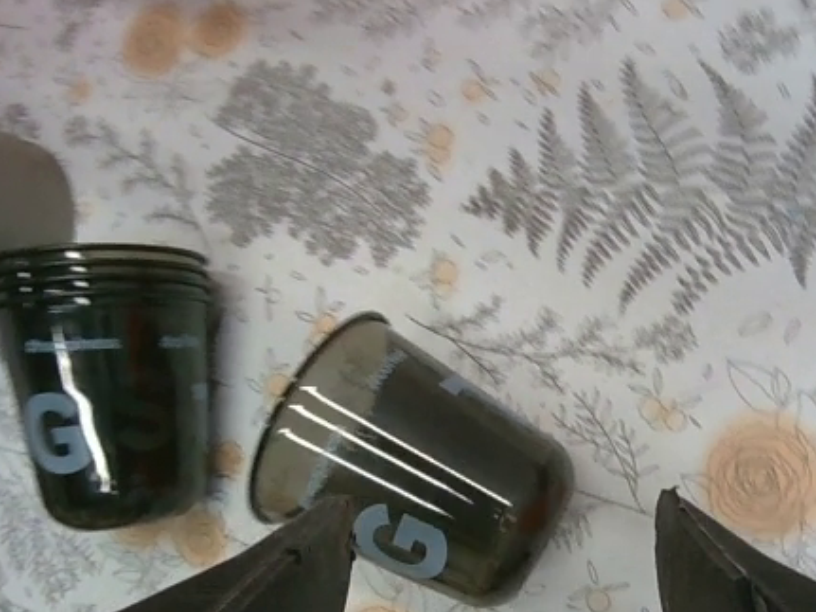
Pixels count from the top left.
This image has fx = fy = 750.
the cup at pixel (461, 486) grasp width (mm): 68
distance camera to the cup at pixel (461, 486) (mm): 237
the cup at pixel (461, 486) overall length (mm): 99
